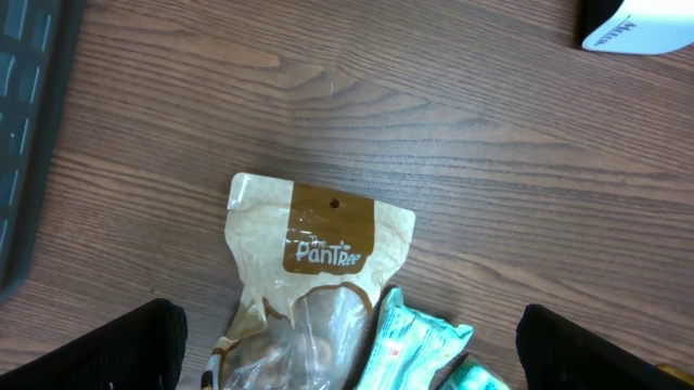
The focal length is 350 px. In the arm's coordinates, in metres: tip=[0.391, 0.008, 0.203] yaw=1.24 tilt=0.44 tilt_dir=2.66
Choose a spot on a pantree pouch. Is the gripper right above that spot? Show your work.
Pantree pouch: pixel (319, 239)
Where the gripper would land: (330, 238)
Error right in the picture ≈ -0.007 m
Error up in the picture ≈ 0.000 m
Picture right, in the arm's axes = (cos(yaw), sin(yaw)) = (cos(1.24), sin(1.24)) = (0.325, 0.946)
Picture up, in the arm's axes = (-sin(yaw), cos(yaw)) = (-0.946, 0.325)
Move = error right × picture right + error up × picture up = -0.007 × (0.325, 0.946) + 0.000 × (-0.946, 0.325) = (-0.002, -0.007) m
Goal = tip + move = (0.391, 0.008) + (-0.002, -0.007) = (0.389, 0.001) m
Distance to move = √((-0.002)² + (-0.007)²) = 0.007 m
Lined up (within 0.02 m)? 0.007 < 0.02, so yes
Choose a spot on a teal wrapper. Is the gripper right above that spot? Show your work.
Teal wrapper: pixel (418, 342)
Where the gripper would land: (330, 238)
Error right in the picture ≈ 0.071 m
Error up in the picture ≈ -0.084 m
Picture right, in the arm's axes = (cos(yaw), sin(yaw)) = (cos(1.24), sin(1.24)) = (0.325, 0.946)
Picture up, in the arm's axes = (-sin(yaw), cos(yaw)) = (-0.946, 0.325)
Move = error right × picture right + error up × picture up = 0.071 × (0.325, 0.946) + (-0.084) × (-0.946, 0.325) = (0.103, 0.040) m
Goal = tip + move = (0.391, 0.008) + (0.103, 0.040) = (0.494, 0.048) m
Distance to move = √(0.103² + 0.040²) = 0.110 m
Lined up (within 0.02 m)? 0.110 ≥ 0.02, so no
